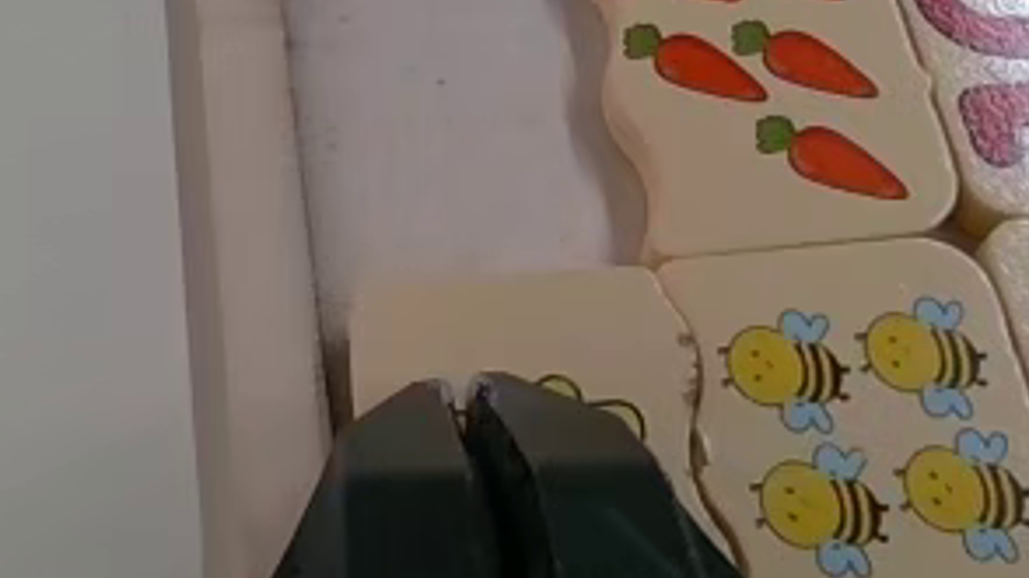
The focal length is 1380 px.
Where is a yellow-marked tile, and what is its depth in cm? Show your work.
Position in the image: (442, 327)
Edges: (362, 298), (691, 407)
Size in pixels = √((691 - 362)² + (407 - 298)²) = 347 px
Real size ≈ 2.8 cm
Depth = focal length × real size / size in pixels = 1380 × 2.8 / 347 = 11.1 cm
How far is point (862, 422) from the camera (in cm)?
10.9
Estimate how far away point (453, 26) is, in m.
0.132
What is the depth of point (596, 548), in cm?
7.4
